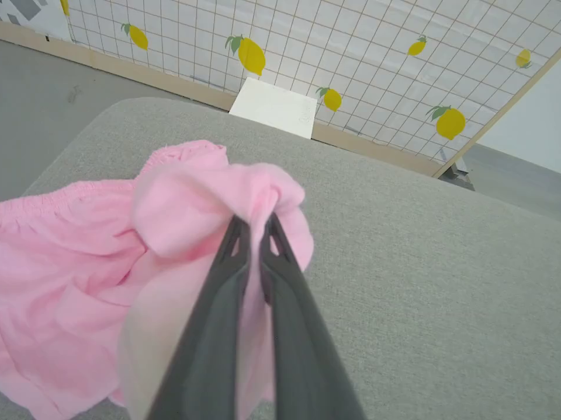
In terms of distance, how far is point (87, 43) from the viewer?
80.0 cm

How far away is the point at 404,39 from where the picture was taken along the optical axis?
70.0cm

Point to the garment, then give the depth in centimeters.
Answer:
(58, 262), 19.4 centimeters

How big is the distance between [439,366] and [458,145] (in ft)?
2.674

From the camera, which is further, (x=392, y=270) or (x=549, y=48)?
(x=549, y=48)

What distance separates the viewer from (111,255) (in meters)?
0.208

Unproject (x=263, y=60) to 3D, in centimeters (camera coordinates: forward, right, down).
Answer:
(78.2, -4.7, -41.6)

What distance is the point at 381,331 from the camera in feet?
0.834

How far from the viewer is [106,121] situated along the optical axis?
332 mm

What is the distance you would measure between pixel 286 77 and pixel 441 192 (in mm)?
576

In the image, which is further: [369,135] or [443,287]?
[369,135]

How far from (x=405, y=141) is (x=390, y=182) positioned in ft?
2.008

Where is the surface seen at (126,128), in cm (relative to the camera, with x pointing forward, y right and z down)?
(33.0, -18.9, -10.1)

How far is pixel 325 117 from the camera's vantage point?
2.927 feet

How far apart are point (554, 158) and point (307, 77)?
94.6cm

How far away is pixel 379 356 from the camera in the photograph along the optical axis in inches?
9.53

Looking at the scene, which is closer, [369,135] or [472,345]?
[472,345]

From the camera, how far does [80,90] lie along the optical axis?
81.3 cm
